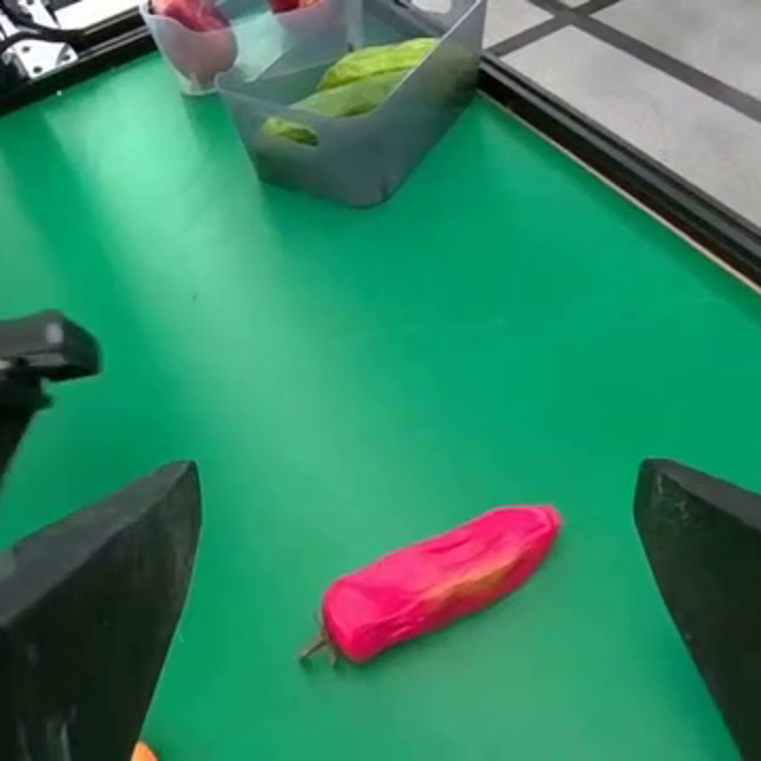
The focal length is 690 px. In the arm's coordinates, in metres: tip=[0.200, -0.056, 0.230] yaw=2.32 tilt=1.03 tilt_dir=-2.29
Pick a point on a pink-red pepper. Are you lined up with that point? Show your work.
Pink-red pepper: pixel (440, 576)
Spot straight below the gripper: below the picture
Gap right in the picture ≈ -0.005 m
Gap up in the picture ≈ 0.069 m
Picture right, in the arm's axes = (cos(yaw), sin(yaw)) = (cos(2.32), sin(2.32)) = (-0.681, 0.732)
Picture up, in the arm's axes = (-sin(yaw), cos(yaw)) = (-0.732, -0.681)
Move = gap right × picture right + gap up × picture up = -0.005 × (-0.681, 0.732) + 0.069 × (-0.732, -0.681) = (-0.047, -0.051) m
Target = tip + move = (0.200, -0.056) + (-0.047, -0.051) = (0.153, -0.107) m
Distance to move = √((-0.047)² + (-0.051)²) = 0.069 m
Lined up (within 0.02 m)? 0.069 ≥ 0.02, so no
